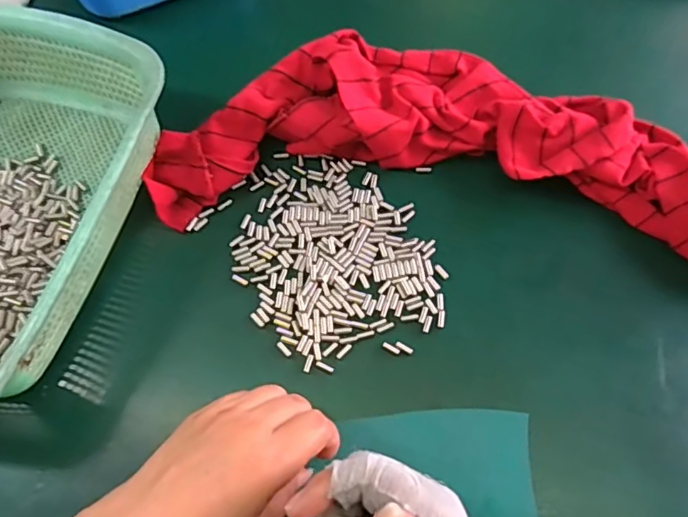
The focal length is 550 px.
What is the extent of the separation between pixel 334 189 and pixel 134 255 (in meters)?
0.170

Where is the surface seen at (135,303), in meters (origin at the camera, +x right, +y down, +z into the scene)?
(-0.169, 0.036, 0.458)

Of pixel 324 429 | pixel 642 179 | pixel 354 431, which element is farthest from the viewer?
pixel 642 179

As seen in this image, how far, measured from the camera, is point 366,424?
1.264 ft

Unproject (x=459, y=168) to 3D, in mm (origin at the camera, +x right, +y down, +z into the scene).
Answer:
(99, -77, 466)

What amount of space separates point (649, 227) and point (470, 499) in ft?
0.821

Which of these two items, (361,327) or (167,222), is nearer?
(361,327)

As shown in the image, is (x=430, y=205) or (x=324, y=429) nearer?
(x=324, y=429)

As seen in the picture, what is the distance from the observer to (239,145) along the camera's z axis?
0.464 meters

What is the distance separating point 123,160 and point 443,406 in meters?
0.282

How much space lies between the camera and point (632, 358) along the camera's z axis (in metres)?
0.393

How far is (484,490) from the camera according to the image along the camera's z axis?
36.3 centimetres

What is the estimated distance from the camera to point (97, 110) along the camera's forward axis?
1.606 feet

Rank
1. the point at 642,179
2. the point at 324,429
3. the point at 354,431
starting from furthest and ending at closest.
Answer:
1. the point at 642,179
2. the point at 354,431
3. the point at 324,429

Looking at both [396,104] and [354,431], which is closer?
[354,431]

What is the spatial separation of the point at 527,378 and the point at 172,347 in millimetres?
261

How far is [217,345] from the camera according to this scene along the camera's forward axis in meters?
0.414

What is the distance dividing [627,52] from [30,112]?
1.957 ft

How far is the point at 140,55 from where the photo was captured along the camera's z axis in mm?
423

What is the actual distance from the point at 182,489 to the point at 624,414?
0.292m

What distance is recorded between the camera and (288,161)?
18.84 inches

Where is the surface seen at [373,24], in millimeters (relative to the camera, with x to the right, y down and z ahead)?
(41, -319, 750)

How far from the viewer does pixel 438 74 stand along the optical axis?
48.2cm
